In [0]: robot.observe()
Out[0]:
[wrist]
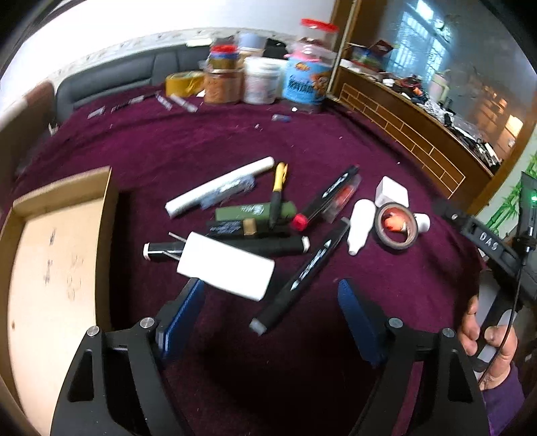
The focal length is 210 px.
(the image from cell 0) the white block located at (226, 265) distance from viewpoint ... 0.120 m
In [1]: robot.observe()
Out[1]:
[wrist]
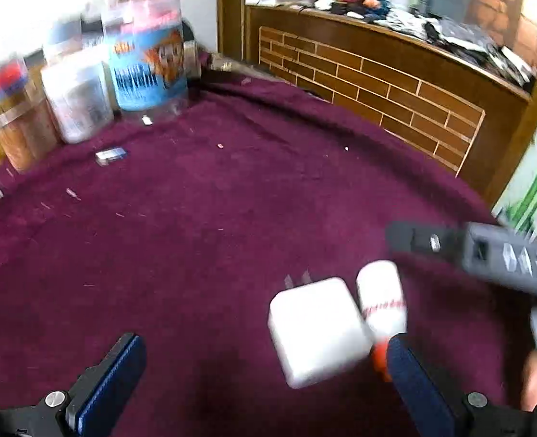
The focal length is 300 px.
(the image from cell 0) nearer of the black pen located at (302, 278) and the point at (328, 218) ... the black pen located at (302, 278)
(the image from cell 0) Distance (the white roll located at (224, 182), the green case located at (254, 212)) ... 0.052 m
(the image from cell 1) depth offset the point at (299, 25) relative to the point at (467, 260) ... 0.805 m
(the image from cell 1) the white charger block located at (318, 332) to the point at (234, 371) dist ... 0.053 m
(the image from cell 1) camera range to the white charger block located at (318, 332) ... 0.148 m
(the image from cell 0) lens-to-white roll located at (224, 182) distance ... 0.211 m
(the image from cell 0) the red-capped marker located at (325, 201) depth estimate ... 0.198 m
